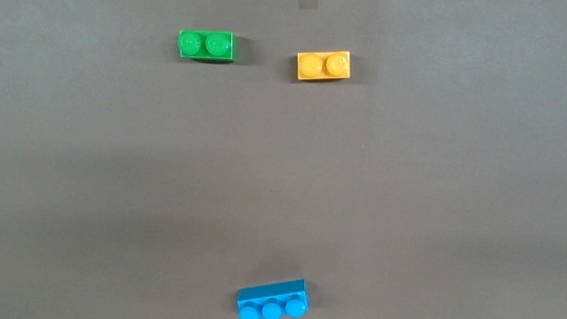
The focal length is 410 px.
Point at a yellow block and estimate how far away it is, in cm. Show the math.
Position in the image: (316, 64)
Endpoints: (298, 65), (350, 65)
Size in the image = 350 - 298 = 52 px
Real size ≈ 6.0 cm
Depth = focal length * real size / size in the image = 410 * 6.0 / 52 = 47.3 cm
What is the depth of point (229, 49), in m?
0.472
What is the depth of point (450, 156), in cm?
54.4
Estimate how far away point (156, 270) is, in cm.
58.9
